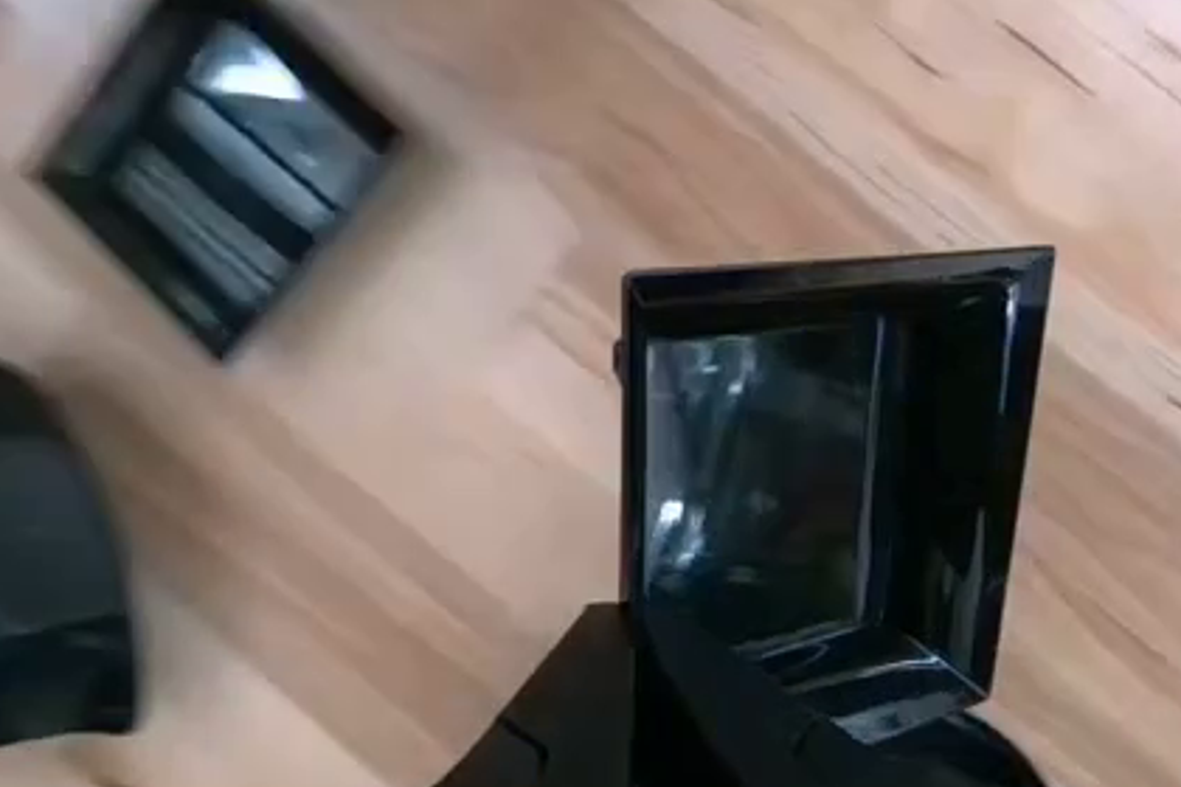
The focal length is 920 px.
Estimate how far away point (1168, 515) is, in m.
0.164
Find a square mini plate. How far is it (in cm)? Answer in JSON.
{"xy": [215, 167], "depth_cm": 19.0}
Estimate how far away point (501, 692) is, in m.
0.198
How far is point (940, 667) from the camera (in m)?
0.116
